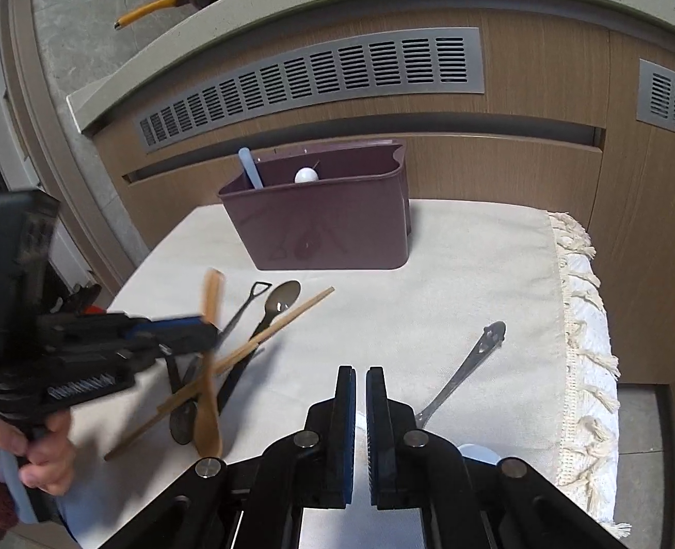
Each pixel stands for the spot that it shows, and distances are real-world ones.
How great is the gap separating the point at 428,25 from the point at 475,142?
0.502 feet

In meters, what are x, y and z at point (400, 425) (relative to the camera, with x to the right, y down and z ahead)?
(0.017, 0.043, 0.081)

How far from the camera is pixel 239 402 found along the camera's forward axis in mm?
241

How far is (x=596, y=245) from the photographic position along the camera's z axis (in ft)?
1.096

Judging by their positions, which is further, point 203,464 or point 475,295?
point 475,295

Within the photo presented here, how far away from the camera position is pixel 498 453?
16.0 cm

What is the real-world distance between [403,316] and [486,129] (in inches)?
9.74

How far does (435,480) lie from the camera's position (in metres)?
0.057

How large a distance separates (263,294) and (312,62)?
0.286 metres

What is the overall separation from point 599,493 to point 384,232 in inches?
10.86

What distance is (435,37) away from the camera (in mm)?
262

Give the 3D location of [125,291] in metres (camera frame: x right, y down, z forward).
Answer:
(-0.338, 0.021, 0.424)

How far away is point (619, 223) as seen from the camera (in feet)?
0.980

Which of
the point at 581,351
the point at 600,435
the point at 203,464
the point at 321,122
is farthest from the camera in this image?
the point at 321,122

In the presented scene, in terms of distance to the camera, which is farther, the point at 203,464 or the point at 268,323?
the point at 268,323

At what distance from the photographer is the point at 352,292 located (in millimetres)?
307

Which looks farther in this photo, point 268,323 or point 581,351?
point 268,323

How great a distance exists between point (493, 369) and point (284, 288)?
0.220 meters

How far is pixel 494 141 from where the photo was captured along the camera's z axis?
12.56 inches

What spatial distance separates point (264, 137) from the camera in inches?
17.15

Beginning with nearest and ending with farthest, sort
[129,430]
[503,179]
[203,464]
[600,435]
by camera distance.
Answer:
[203,464] < [600,435] < [129,430] < [503,179]

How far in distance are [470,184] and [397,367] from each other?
26.1 cm

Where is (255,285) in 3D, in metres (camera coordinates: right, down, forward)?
(-0.093, 0.012, 0.352)
